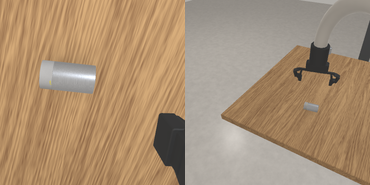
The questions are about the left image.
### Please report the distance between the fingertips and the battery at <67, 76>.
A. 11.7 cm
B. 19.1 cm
A.

